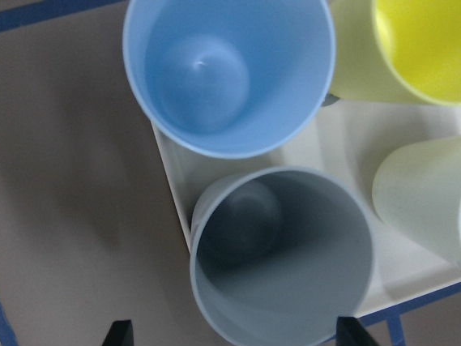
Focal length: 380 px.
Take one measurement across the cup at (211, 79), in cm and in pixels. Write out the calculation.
Real span ≈ 7.2 cm
Edge pixels: (128, 79), (330, 79)
Span in pixels = 330 - 128 = 202 px
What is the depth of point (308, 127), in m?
0.225
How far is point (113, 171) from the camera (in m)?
0.213
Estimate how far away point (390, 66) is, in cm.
14.0
